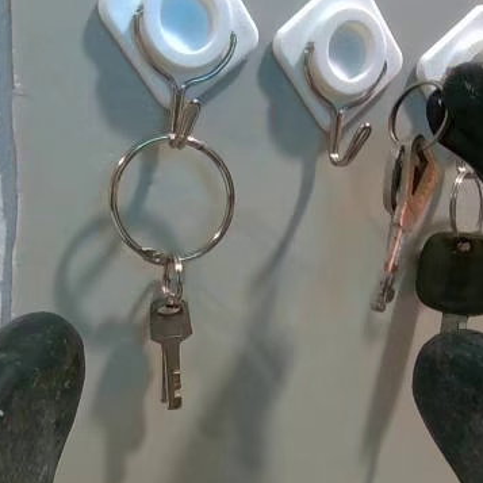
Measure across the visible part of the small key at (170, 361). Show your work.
Real span: about 3.7 cm
Edges: (170, 305), (170, 409)
Span in the image = 409 - 305 = 104 px
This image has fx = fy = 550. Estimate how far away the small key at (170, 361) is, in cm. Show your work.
Depth = focal length * real span / span in the image = 550 * 3.7 / 104 = 19.6 cm
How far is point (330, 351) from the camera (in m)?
0.223
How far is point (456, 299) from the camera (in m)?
0.215
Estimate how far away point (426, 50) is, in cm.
20.5
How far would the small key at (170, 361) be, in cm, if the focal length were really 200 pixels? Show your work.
Depth = focal length * real span / span in the image = 200 * 3.7 / 104 = 7.1 cm
